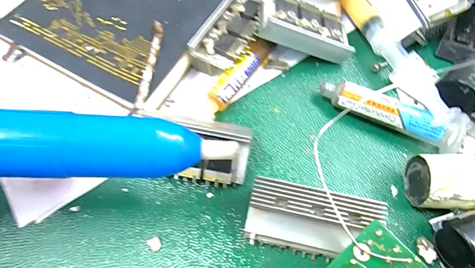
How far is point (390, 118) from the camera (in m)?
0.195
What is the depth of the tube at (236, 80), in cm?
21.6
